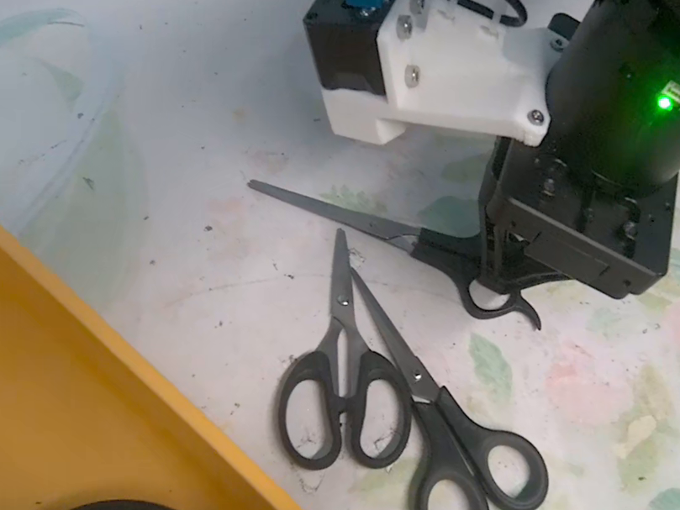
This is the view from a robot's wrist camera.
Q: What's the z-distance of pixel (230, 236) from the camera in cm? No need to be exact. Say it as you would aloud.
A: twenty-nine centimetres
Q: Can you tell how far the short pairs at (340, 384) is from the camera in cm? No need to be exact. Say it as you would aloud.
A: twenty-six centimetres
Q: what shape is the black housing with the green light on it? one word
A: Cylindrical
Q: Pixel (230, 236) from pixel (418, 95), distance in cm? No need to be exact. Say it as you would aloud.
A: thirteen centimetres
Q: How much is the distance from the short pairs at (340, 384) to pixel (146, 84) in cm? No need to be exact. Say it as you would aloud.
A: nineteen centimetres
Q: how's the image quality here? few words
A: A bit soft and washed out, but readable
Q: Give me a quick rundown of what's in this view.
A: Three pairs of black-handled scissors are lying on a pale surface with a faded leaf pattern. A black and white mechanical part with a lit green LED comes in at the top right, over the handles of one pair. The edge of a yellow-orange tray or box fills the lower left.
